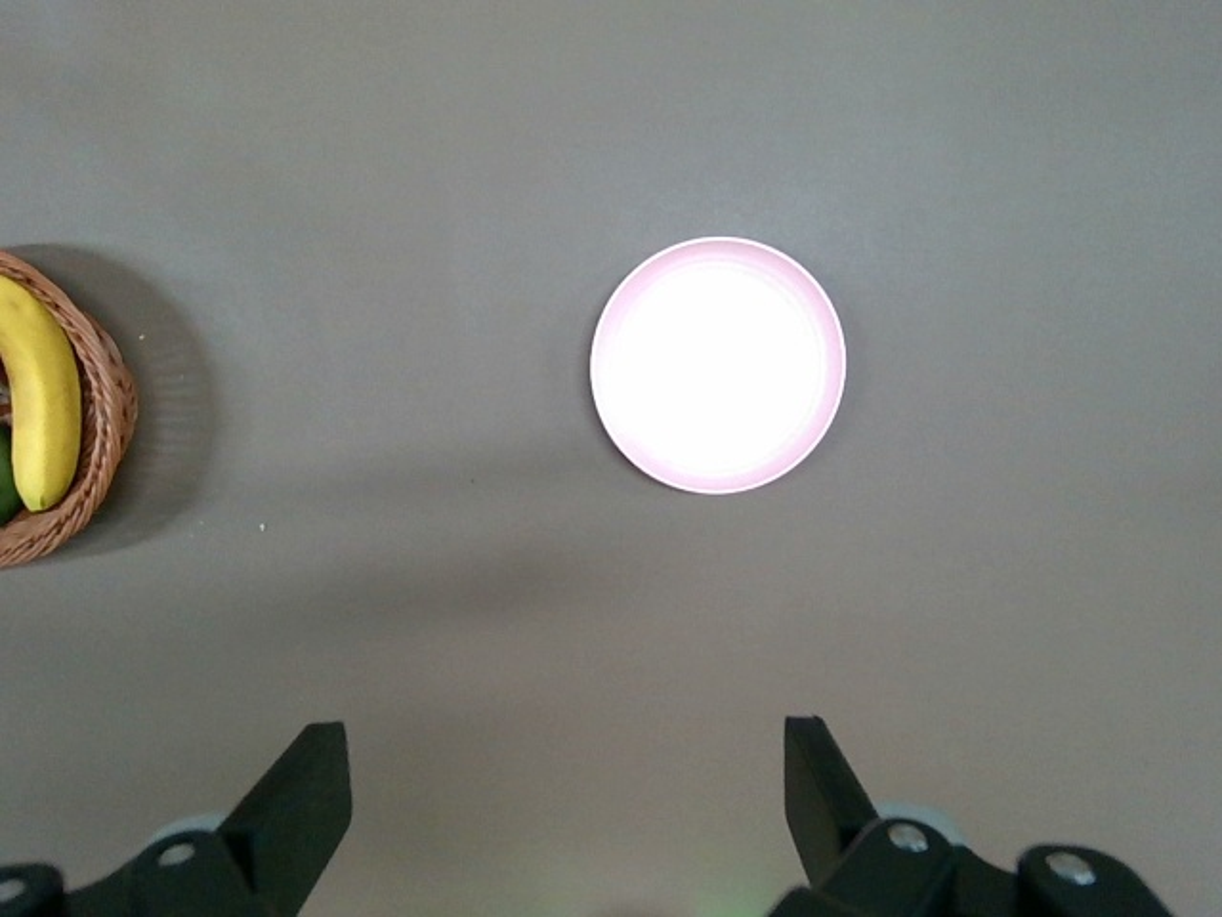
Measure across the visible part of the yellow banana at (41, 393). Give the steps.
True span ~ 15.9 cm
Opposite edges: (31, 295), (54, 502)
Span in the image = sqrt((54 - 31)**2 + (502 - 295)**2) = 208 px
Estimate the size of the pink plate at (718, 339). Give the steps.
True span ~ 19.9 cm
Opposite edges: (717, 237), (717, 491)
Span in the image = 491 - 237 = 254 px
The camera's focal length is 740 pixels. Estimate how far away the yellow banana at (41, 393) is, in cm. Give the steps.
Depth = focal length * true span / span in the image = 740 * 15.9 / 208 = 56.6 cm
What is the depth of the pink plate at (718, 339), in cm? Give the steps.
Depth = focal length * true span / span in the image = 740 * 19.9 / 254 = 58.0 cm
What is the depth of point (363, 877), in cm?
67.5
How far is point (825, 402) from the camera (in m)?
0.588
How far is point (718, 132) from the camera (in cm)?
56.6
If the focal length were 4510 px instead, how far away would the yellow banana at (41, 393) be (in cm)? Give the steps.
Depth = focal length * true span / span in the image = 4510 * 15.9 / 208 = 344.8 cm
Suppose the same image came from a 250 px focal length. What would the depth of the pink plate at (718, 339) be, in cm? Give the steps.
Depth = focal length * true span / span in the image = 250 * 19.9 / 254 = 19.6 cm
